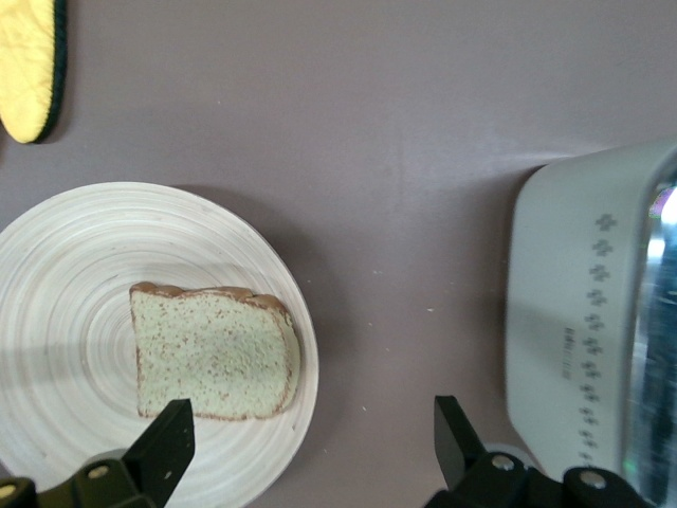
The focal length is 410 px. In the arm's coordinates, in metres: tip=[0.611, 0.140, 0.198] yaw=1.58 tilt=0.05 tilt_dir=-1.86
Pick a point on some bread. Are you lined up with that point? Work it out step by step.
Bread: at (217, 346)
Spot straight below the gripper: (338, 300)
Error right in the image ≈ -0.098 m
Error up in the image ≈ -0.031 m
Image right, in the arm's axes = (cos(yaw), sin(yaw)) = (cos(1.58), sin(1.58)) = (-0.009, 1.000)
Image up, in the arm's axes = (-sin(yaw), cos(yaw)) = (-1.000, -0.009)
Move = error right · image right + error up · image up = -0.098 · (-0.009, 1.000) + (-0.031) · (-1.000, -0.009) = (0.032, -0.098) m
Goal = tip + move = (0.611, 0.140) + (0.032, -0.098) = (0.643, 0.042) m
Distance to move = √(0.032² + (-0.098)²) = 0.103 m
Lined up (within 0.02 m)? 0.103 ≥ 0.02, so no
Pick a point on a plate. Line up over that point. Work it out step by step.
Plate: at (74, 254)
Spot straight below the gripper: (338, 300)
Error right in the image ≈ -0.224 m
Error up in the image ≈ 0.044 m
Image right, in the arm's axes = (cos(yaw), sin(yaw)) = (cos(1.58), sin(1.58)) = (-0.009, 1.000)
Image up, in the arm's axes = (-sin(yaw), cos(yaw)) = (-1.000, -0.009)
Move = error right · image right + error up · image up = -0.224 · (-0.009, 1.000) + 0.044 · (-1.000, -0.009) = (-0.042, -0.224) m
Goal = tip + move = (0.611, 0.140) + (-0.042, -0.224) = (0.569, -0.084) m
Distance to move = √((-0.042)² + (-0.224)²) = 0.228 m
Lined up before the move (within 0.02 m)? 0.228 ≥ 0.02, so no
